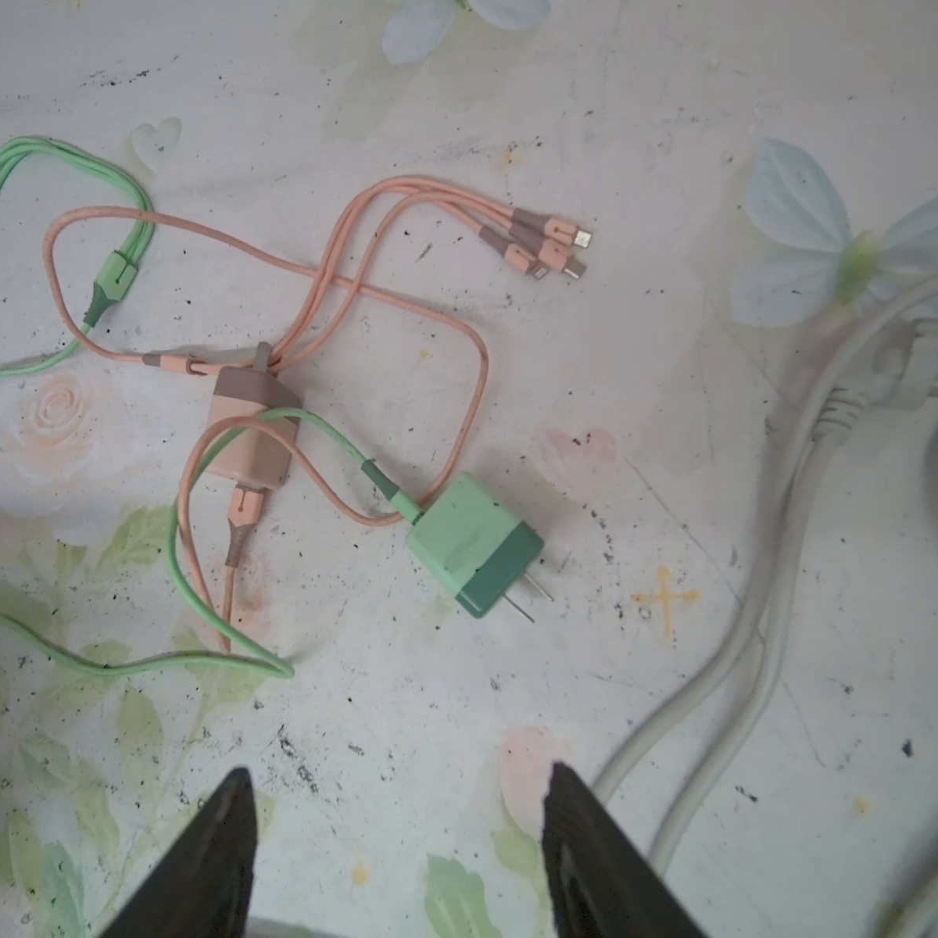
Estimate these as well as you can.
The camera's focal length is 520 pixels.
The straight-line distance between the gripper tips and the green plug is 5.0 inches.
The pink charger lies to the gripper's left.
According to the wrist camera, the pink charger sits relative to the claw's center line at 0.2 inches up.
